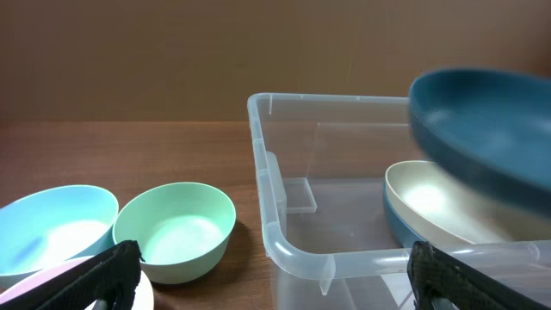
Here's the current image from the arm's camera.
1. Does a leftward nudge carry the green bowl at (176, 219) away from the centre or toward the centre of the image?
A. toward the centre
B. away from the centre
B
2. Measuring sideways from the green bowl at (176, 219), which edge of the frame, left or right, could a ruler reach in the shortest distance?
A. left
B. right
A
